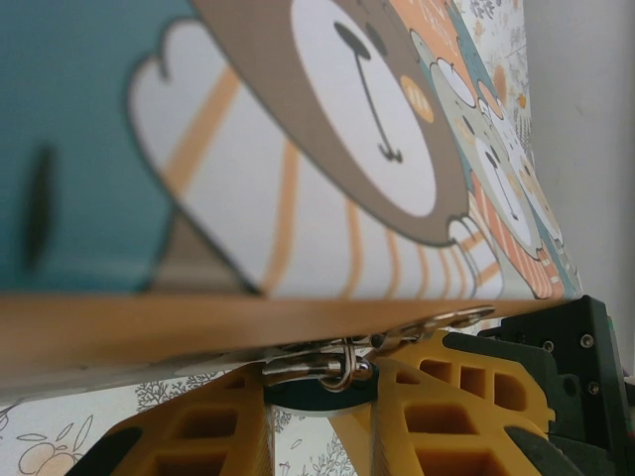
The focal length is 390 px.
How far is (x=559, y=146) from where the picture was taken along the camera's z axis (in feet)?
1.970

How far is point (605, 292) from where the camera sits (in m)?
0.643

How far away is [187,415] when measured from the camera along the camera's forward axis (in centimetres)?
7.0

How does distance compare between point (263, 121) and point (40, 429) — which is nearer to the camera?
point (263, 121)

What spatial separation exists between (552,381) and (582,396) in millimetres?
17

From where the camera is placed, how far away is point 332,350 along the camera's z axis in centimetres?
7.9

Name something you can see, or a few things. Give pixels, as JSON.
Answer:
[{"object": "clasp ring", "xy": [327, 370]}]

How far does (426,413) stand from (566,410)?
0.082 metres

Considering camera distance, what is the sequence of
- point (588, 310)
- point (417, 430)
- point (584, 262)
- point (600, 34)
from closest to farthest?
point (417, 430) → point (588, 310) → point (600, 34) → point (584, 262)

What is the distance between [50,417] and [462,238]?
0.411 ft

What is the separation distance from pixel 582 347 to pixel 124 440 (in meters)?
0.146

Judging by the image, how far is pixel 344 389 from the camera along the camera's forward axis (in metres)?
0.082

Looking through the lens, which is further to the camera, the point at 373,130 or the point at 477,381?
the point at 477,381

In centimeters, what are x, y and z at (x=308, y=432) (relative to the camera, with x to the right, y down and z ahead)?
(-0.3, 10.0, 20.0)

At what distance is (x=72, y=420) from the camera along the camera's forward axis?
0.118 meters

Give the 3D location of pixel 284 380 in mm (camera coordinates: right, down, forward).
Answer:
(-6, 29, 79)

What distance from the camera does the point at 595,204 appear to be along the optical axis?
1.972 feet

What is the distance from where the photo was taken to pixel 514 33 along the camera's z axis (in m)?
0.445
